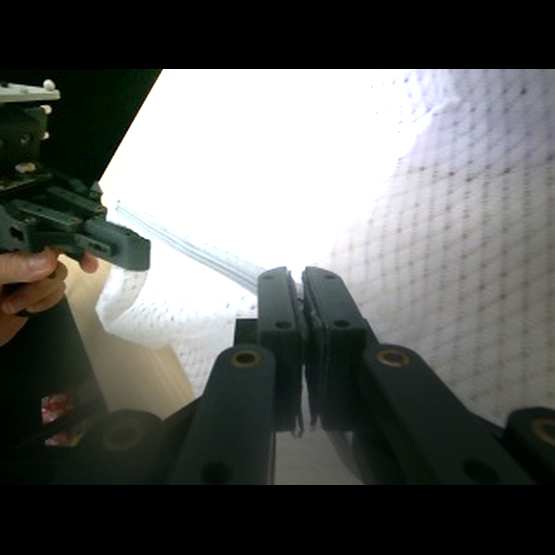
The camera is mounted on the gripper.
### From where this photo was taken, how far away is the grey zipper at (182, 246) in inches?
7 inches

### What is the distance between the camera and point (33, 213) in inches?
7 inches

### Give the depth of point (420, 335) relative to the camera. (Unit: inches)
6 inches

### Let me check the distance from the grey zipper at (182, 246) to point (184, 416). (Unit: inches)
5 inches

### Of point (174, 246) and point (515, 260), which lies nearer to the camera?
Point (515, 260)

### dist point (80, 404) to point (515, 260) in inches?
69 inches

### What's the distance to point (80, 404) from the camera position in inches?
61 inches

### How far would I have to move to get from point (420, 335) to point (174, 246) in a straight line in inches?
4 inches

